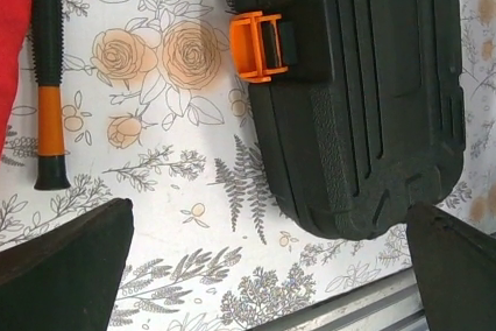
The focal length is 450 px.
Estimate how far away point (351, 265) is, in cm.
36.1
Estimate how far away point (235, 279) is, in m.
0.295
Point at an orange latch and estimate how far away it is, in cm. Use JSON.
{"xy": [254, 30], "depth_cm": 23.7}
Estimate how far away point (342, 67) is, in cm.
23.6
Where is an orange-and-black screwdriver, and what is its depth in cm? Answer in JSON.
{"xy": [47, 21], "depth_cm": 20.1}
